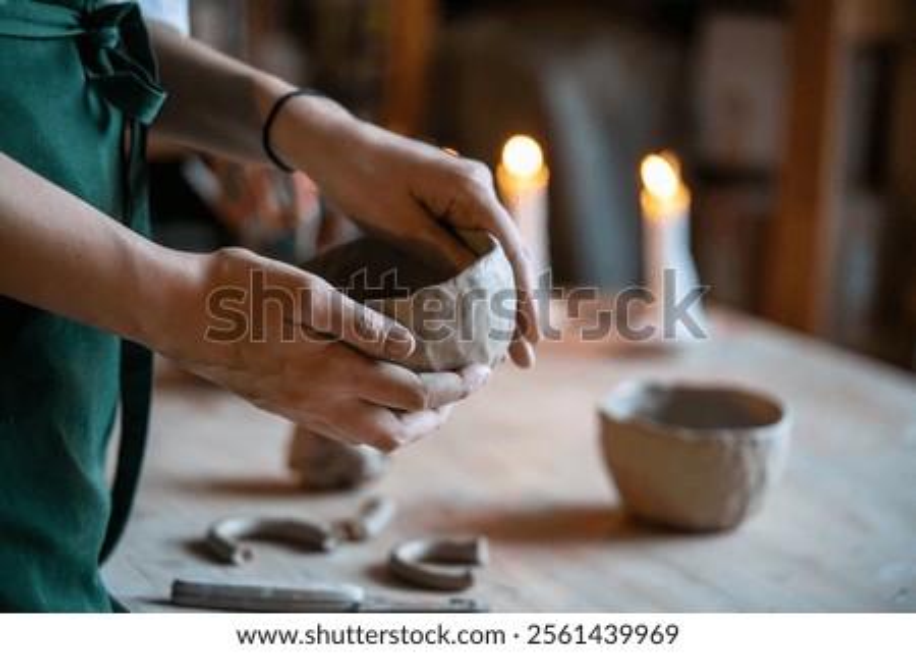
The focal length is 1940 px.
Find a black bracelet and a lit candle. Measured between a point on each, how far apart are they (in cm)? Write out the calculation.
Black bracelet: pixel (269, 125), depth ≈ 129.2 cm
Lit candle: pixel (668, 251), depth ≈ 191.8 cm
Difference in the image plane ≈ 33.9 cm
Depth difference = 191.8 - 129.2 = 62.6 cm
Distance = sqrt(difference in the image plane^2 + depth difference^2) = sqrt(33.9^2 + 62.6^2) = 71.2 cm
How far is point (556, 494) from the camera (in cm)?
146.3
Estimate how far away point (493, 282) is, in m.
1.15
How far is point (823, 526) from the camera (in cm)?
140.3
